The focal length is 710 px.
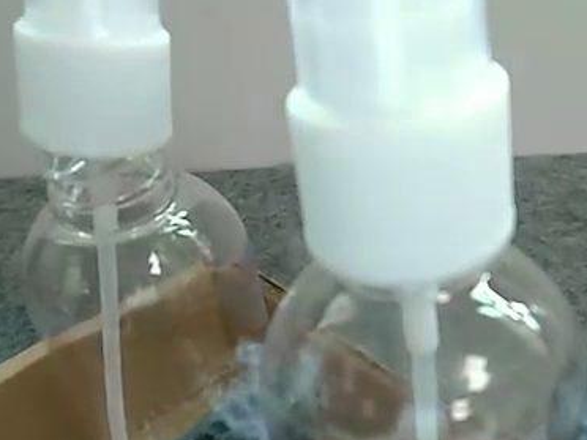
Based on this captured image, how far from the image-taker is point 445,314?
0.289ft

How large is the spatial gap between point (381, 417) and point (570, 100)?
0.251 metres

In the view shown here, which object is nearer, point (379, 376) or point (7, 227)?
point (379, 376)

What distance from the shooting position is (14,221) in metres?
0.327

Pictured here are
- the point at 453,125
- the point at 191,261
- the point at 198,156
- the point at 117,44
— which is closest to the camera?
the point at 453,125

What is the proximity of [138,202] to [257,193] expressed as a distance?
19.1 cm

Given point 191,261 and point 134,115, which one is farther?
point 191,261

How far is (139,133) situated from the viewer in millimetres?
123

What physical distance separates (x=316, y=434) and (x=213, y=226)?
6.1 cm

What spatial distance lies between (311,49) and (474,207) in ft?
0.085

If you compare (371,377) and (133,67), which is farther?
(133,67)

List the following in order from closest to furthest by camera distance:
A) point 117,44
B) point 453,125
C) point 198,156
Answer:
1. point 453,125
2. point 117,44
3. point 198,156

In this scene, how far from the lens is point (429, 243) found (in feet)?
0.271

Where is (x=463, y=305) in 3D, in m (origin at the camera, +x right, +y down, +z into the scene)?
(0.022, 0.011, 0.089)

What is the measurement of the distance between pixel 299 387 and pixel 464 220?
0.033 m

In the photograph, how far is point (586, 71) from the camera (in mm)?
296

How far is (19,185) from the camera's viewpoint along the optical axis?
13.92 inches

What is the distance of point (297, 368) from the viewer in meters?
0.096

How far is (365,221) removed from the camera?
8.3 centimetres

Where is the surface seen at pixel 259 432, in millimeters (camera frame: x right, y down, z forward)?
(-5, 31, 103)

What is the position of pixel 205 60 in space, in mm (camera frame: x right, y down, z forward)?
(-37, -68, 314)

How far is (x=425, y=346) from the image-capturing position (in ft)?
0.283

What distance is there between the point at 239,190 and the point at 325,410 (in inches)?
9.35
